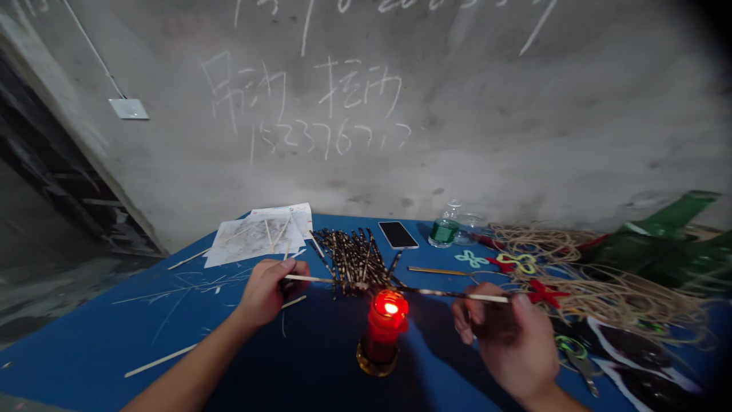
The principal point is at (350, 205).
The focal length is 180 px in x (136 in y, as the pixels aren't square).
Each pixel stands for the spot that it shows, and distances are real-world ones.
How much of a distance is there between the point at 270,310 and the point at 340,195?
0.54 metres

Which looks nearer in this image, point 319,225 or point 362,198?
point 319,225

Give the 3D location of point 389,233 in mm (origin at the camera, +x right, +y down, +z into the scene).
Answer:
(121, 116, 559)

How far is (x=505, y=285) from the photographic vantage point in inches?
14.92

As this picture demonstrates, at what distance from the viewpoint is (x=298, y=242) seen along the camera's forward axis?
0.51 m

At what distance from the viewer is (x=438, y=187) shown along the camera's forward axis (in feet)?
2.04

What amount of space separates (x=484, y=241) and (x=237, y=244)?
2.296ft

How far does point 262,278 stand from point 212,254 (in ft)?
1.21

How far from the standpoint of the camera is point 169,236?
974mm

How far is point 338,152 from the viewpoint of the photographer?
0.60m

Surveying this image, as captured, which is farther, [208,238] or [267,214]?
[267,214]

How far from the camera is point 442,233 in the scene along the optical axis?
477 mm

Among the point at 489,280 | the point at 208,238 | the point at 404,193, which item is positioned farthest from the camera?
the point at 404,193

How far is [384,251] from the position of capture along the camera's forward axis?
475mm

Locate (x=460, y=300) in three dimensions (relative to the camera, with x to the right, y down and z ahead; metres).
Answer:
(0.118, 0.135, 0.192)

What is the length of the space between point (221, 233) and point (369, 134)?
0.61 meters

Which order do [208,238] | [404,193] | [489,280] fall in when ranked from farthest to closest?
[404,193] > [208,238] > [489,280]

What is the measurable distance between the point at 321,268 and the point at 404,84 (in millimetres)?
659

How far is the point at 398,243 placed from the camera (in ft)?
1.68

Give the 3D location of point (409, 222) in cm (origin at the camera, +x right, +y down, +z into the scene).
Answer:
(21.0, 8.1, 63.9)

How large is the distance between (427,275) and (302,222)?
43.5 centimetres

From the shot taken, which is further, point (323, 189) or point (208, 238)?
point (323, 189)

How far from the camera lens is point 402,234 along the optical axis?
555mm
